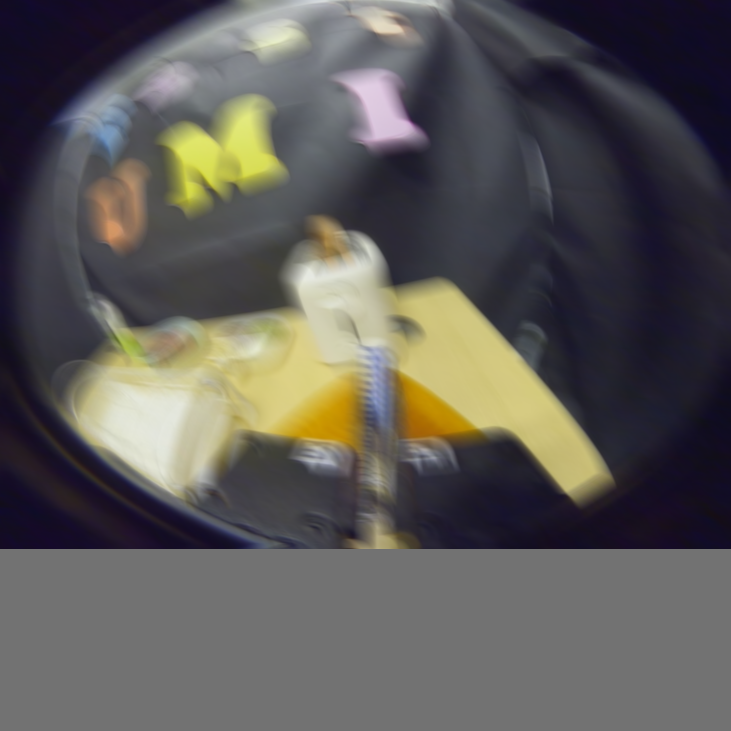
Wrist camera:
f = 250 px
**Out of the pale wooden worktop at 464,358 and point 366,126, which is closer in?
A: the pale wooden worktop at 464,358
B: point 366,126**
A

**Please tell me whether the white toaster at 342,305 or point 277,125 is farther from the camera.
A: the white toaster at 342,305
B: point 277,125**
B

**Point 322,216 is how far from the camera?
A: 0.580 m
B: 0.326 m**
A

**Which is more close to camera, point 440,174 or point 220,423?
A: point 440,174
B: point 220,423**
B

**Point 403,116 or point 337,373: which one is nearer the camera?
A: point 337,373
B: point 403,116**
A

